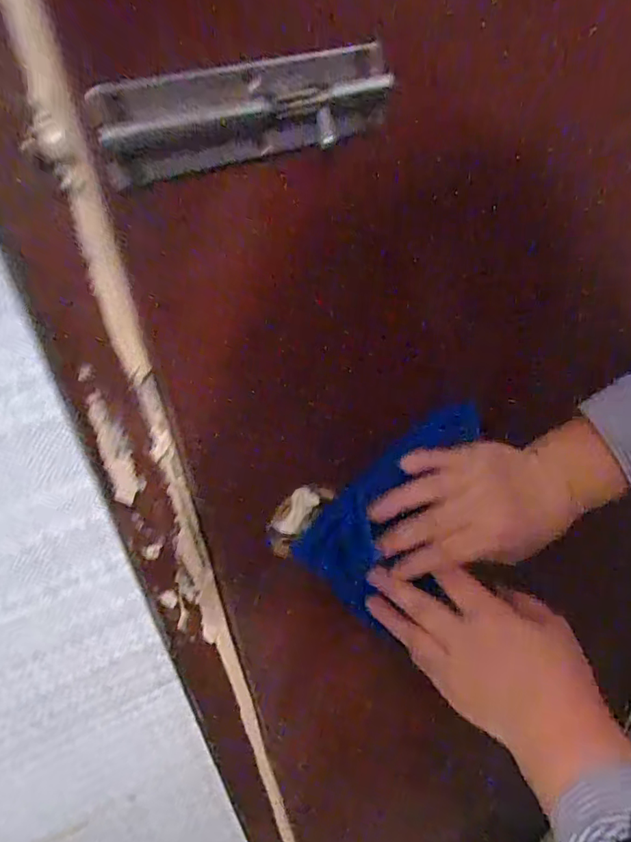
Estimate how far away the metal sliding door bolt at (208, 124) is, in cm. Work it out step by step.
Opposite edges: (20, 145), (393, 89)
Real span ≈ 14.9 cm
Span in the image = √((393 - 20)² + (145 - 89)²) = 377 px
Focal length ≈ 530 px
Distance from the camera = focal length · real span / span in the image = 530 · 14.9 / 377 = 20.9 cm
